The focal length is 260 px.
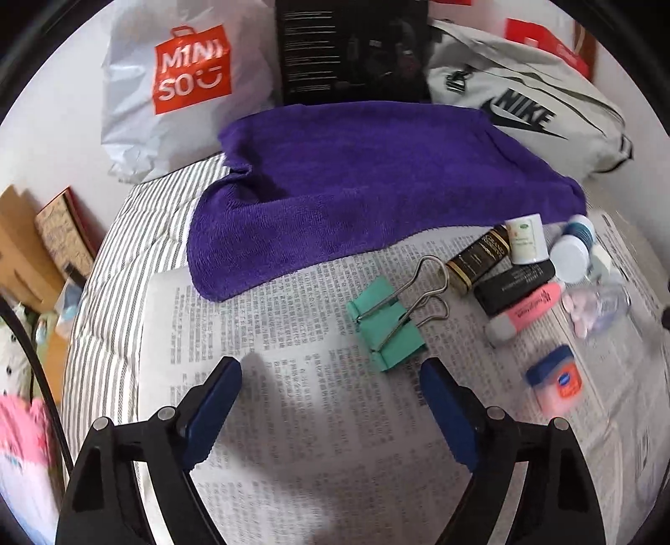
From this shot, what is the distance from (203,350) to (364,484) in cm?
10.5

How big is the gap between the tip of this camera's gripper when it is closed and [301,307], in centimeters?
3.2

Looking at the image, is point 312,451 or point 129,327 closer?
point 312,451

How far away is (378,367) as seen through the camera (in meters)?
0.117

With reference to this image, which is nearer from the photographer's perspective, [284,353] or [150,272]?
[284,353]

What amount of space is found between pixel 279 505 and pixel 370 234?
0.154 m

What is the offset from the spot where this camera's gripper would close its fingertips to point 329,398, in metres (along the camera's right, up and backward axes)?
(0.000, -0.015, 0.019)

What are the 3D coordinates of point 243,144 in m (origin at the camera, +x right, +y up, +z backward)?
(-0.083, 0.141, -0.207)

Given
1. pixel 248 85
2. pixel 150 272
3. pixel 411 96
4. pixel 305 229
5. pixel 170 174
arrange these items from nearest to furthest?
pixel 305 229 < pixel 150 272 < pixel 248 85 < pixel 170 174 < pixel 411 96

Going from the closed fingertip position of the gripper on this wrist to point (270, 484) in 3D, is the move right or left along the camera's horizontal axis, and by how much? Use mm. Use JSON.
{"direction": "left", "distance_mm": 26}

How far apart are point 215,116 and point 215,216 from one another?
0.575 ft

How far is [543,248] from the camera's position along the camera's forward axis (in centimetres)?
12.8

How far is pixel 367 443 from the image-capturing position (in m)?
0.099

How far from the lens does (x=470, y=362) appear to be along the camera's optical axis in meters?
0.118

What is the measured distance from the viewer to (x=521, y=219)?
130mm

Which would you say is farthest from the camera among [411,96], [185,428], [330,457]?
[411,96]

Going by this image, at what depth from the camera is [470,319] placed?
0.433ft

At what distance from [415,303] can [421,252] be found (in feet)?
0.134

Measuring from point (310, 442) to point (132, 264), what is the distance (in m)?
0.196

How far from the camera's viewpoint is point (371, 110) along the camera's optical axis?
0.264 m

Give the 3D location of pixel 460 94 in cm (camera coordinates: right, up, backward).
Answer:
(19.5, 29.7, -26.6)

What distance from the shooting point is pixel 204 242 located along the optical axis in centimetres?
13.3

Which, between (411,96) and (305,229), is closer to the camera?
(305,229)

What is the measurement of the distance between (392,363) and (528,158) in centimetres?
29.6

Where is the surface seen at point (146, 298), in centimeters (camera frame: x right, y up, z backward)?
(-12.8, -0.5, -14.5)

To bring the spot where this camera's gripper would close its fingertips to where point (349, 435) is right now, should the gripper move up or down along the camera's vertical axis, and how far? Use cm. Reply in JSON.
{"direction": "down", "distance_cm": 3.0}

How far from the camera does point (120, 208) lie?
228 millimetres
